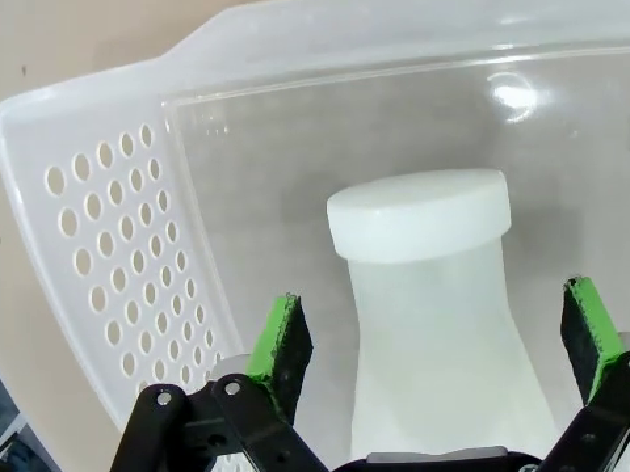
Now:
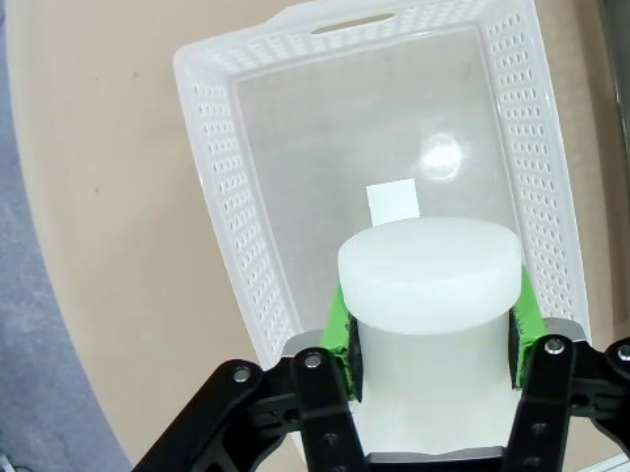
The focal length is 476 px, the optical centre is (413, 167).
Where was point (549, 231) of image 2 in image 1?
out of view
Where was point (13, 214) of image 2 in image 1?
hidden
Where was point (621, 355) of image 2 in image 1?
on the gripper
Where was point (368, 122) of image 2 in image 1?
hidden
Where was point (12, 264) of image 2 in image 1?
hidden
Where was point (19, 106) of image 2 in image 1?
out of view
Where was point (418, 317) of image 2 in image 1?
moved
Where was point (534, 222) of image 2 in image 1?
out of view
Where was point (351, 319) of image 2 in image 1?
on the gripper
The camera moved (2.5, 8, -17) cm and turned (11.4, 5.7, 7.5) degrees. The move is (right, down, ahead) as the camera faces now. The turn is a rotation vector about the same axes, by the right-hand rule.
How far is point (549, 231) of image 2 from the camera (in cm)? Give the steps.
Match in image 1: out of view, so can't triangulate
Depth by eye: about 30.9 cm
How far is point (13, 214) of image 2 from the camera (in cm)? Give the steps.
Match in image 1: hidden, so can't triangulate
Depth by eye: about 103.8 cm
